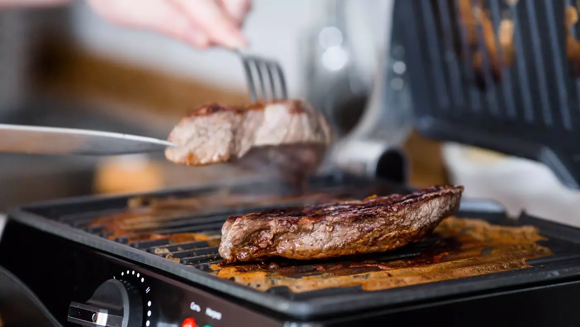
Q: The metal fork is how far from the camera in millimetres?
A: 608 millimeters
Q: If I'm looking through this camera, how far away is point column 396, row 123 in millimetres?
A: 763 millimeters
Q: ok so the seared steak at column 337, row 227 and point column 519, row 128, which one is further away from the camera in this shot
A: Point column 519, row 128
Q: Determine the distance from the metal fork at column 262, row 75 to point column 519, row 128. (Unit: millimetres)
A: 185 millimeters
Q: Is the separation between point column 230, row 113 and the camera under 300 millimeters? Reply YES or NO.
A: NO
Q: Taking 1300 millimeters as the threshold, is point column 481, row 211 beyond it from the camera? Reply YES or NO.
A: NO
